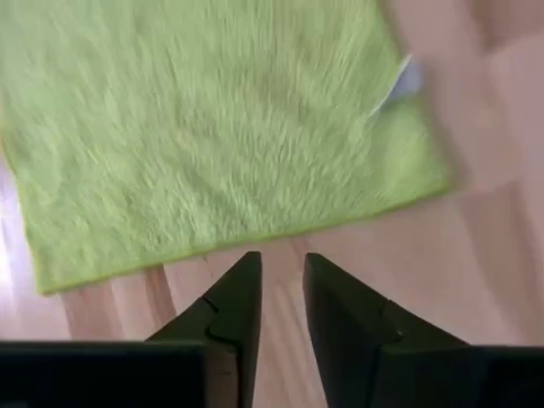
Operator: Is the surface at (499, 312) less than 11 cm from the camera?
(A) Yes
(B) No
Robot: B
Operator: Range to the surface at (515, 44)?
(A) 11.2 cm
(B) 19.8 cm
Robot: B
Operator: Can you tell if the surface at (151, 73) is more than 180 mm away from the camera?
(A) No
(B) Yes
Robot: B
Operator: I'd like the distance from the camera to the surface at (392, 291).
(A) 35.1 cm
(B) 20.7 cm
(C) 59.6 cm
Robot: B
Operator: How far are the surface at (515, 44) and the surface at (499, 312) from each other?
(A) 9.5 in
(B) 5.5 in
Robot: B
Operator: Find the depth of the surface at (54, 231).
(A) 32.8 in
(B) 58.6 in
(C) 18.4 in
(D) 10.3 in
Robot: D
